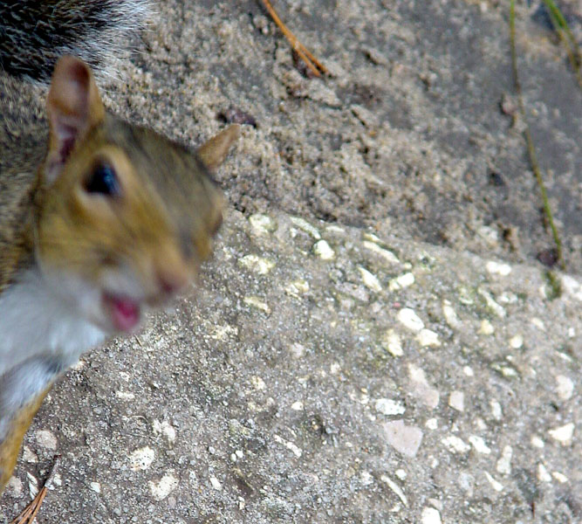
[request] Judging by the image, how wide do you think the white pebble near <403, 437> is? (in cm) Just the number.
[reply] 1.0
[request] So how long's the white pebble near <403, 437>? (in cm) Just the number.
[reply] 1.5
